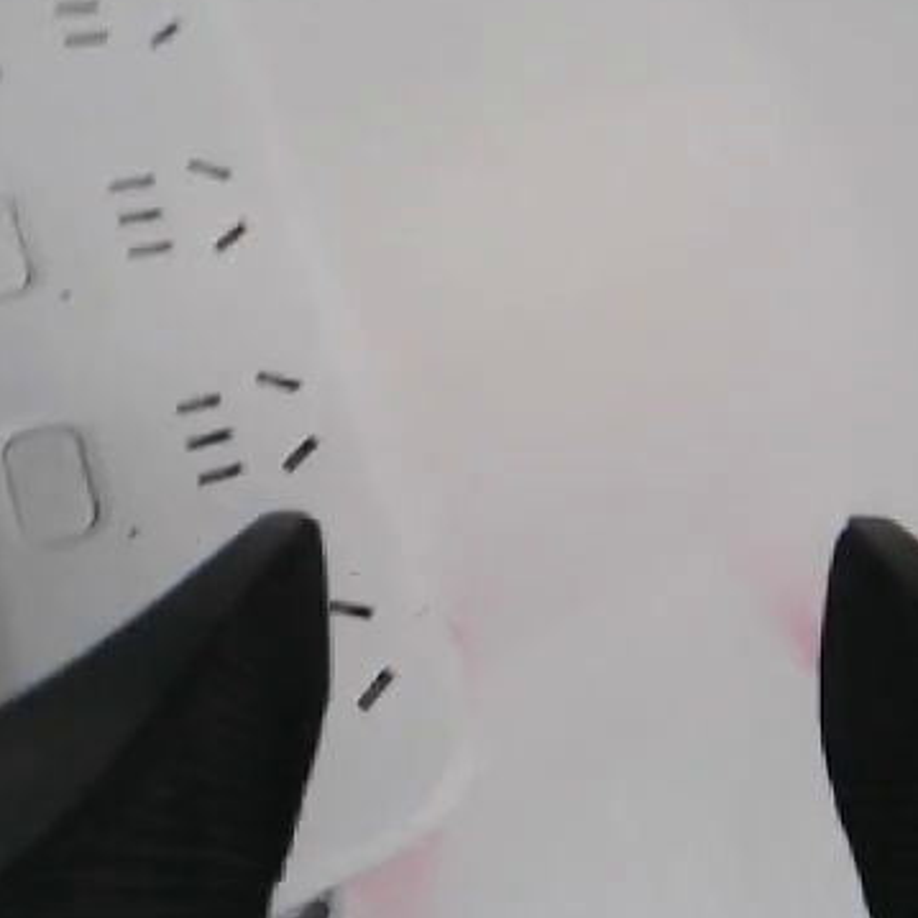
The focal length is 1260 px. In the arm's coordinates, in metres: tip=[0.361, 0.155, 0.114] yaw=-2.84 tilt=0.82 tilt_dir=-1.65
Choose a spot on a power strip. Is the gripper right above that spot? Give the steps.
Power strip: at (101, 269)
Going straight down, the gripper lands at: (280, 755)
Gap right in the picture ≈ -0.046 m
Gap up in the picture ≈ 0.077 m
Picture right, in the arm's axes = (cos(yaw), sin(yaw)) = (cos(-2.84), sin(-2.84)) = (-0.955, -0.297)
Picture up, in the arm's axes = (-sin(yaw), cos(yaw)) = (0.297, -0.955)
Move = gap right · picture right + gap up · picture up = -0.046 · (-0.955, -0.297) + 0.077 · (0.297, -0.955) = (0.067, -0.060) m
Target = tip + move = (0.361, 0.155) + (0.067, -0.060) = (0.428, 0.095) m
Length of the move = √(0.067² + (-0.060)²) = 0.090 m
Lined up (within 0.02 m)? 0.090 ≥ 0.02, so no
